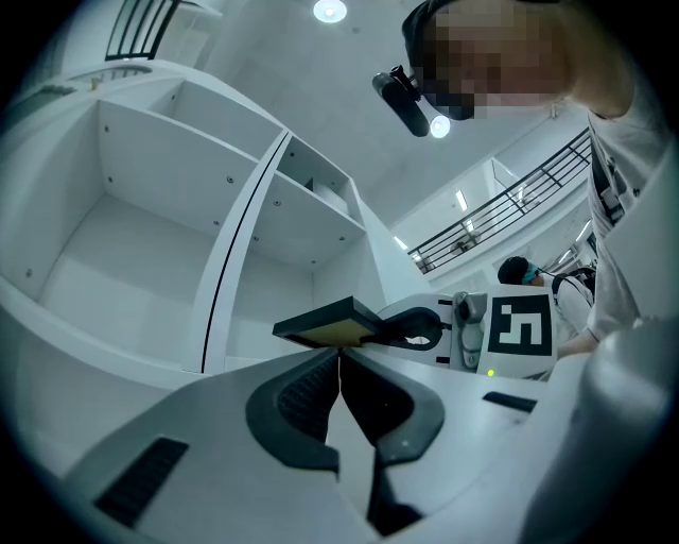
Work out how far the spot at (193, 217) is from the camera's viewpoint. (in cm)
around 30.5cm
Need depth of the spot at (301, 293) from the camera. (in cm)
around 49.2cm
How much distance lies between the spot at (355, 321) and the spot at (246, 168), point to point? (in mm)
around 327mm
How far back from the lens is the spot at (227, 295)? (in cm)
around 12.9cm
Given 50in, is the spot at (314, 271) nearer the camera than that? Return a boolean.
true
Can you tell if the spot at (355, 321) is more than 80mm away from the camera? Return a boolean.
true
